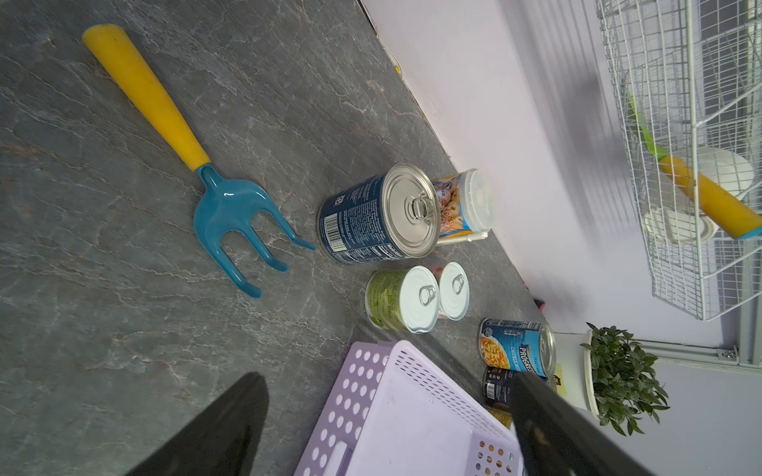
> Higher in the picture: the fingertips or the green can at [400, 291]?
In the picture, the green can at [400, 291] appears higher than the fingertips.
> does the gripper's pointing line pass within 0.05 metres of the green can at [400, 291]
No.
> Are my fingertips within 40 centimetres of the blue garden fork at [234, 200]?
Yes.
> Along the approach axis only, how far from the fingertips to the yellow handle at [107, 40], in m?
Roughly 0.160 metres ahead of the tips.
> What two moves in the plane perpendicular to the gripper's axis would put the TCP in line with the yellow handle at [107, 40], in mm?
Go 193 millimetres left and 117 millimetres up.
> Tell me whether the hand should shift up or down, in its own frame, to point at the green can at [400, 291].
Move the gripper down.
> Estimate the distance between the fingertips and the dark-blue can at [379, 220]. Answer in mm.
Around 148 millimetres, I'd say.
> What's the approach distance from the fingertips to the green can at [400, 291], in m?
Estimated 0.177 metres.
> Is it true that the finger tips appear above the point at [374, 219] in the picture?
No.
